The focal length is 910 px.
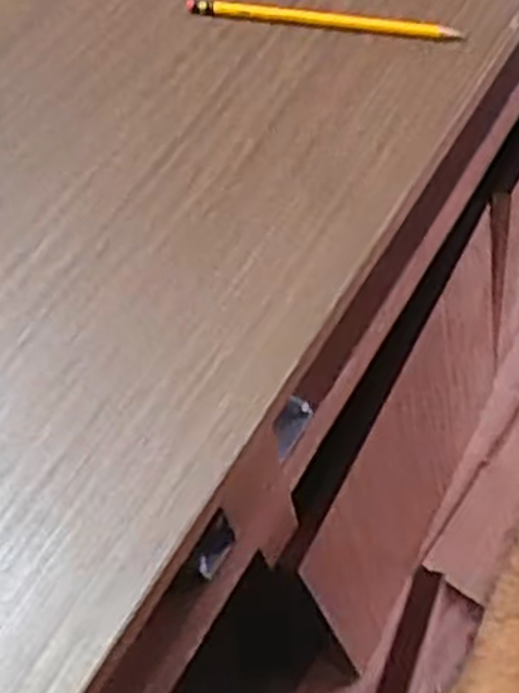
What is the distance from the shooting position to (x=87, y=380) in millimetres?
482

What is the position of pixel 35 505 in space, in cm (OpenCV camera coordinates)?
(-10.2, 7.2, 45.7)

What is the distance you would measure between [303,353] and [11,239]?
0.597 ft

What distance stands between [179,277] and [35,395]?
93mm

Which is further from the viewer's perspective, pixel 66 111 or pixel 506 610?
pixel 66 111

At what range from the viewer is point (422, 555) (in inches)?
42.63

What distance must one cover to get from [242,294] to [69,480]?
0.413ft

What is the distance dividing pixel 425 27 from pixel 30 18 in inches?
10.17

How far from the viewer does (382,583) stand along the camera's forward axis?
1046 millimetres

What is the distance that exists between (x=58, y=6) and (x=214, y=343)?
0.271 meters

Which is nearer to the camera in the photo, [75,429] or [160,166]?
[75,429]

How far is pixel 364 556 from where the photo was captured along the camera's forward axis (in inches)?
40.93

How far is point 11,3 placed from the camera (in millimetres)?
608

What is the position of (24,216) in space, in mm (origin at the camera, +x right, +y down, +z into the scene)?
(-132, -76, 538)

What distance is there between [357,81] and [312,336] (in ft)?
0.590

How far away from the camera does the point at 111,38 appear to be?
588 millimetres

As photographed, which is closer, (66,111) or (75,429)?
(75,429)

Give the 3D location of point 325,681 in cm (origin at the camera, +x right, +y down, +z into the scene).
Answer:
(7.5, 35.2, 101.3)

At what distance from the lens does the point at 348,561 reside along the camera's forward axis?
103.3 cm

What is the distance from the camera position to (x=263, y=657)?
93.2cm

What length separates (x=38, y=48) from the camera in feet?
1.937
